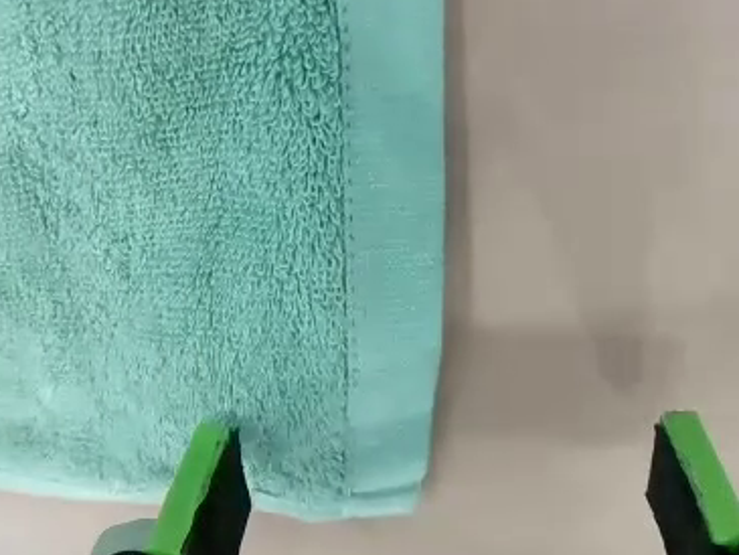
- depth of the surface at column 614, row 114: 128 mm.
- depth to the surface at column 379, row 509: 172 mm.
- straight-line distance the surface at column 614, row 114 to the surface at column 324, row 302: 68 mm.
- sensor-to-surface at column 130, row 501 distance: 181 mm.
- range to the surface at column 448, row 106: 131 mm.
